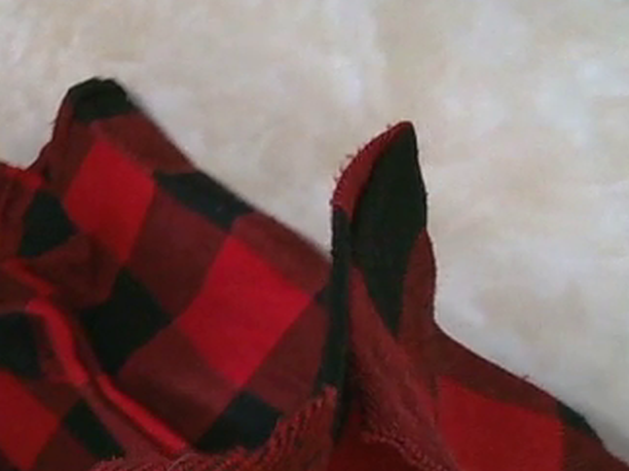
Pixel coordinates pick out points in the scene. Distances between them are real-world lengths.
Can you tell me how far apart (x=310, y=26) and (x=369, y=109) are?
0.045 metres

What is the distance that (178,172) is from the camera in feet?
0.955

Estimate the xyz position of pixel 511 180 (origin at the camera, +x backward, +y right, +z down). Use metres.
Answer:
(-0.275, 0.066, -0.018)

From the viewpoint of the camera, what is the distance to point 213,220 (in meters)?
0.271

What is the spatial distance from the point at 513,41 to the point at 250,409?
158 mm

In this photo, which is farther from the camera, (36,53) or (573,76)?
(36,53)

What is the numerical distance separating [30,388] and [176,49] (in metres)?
0.156

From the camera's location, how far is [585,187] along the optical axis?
0.267 meters

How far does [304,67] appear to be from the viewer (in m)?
0.310

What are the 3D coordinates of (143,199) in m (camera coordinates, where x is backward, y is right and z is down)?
(-0.290, -0.066, -0.014)

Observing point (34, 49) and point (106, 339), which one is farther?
point (34, 49)

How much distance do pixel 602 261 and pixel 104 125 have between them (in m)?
0.186

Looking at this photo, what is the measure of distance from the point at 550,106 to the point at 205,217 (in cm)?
12.3

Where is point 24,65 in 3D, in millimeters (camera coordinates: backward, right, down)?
(-358, -138, -81)

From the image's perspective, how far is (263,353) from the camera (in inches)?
10.23

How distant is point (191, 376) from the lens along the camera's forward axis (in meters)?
0.266

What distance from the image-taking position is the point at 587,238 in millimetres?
262

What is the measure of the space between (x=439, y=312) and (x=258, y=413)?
0.234 ft

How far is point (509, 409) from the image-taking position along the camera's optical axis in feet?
0.798

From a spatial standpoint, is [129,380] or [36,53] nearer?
[129,380]

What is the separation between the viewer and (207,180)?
0.289 metres
